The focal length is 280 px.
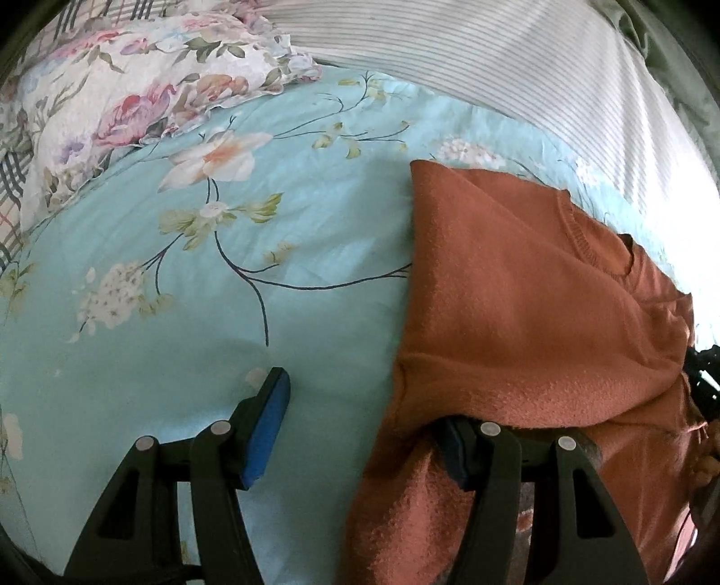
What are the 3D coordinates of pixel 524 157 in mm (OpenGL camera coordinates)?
(218, 186, -273)

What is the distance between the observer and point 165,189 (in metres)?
0.180

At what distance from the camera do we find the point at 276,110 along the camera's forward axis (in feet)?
0.848

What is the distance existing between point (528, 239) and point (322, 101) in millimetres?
279

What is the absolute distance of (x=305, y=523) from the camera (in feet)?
0.277

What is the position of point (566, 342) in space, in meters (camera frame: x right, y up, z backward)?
(0.123, -0.023, -0.125)

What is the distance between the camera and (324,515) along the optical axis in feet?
0.288

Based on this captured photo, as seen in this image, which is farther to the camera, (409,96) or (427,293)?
(409,96)

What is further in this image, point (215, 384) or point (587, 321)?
point (587, 321)

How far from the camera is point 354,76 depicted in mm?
315

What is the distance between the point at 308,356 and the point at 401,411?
50 millimetres

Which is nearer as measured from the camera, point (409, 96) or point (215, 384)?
point (215, 384)

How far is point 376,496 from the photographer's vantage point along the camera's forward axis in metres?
0.093

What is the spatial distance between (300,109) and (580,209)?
355mm

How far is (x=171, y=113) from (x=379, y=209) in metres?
0.311

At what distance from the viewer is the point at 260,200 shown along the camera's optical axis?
18.2cm

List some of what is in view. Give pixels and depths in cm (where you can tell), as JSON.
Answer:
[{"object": "light blue floral bedsheet", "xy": [225, 270], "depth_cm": 14.5}, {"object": "rust-orange knit sweater", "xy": [531, 306], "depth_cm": 14.0}, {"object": "white striped pillow", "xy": [518, 59]}, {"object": "floral pillow", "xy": [135, 90]}]

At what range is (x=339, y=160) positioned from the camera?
0.217 m
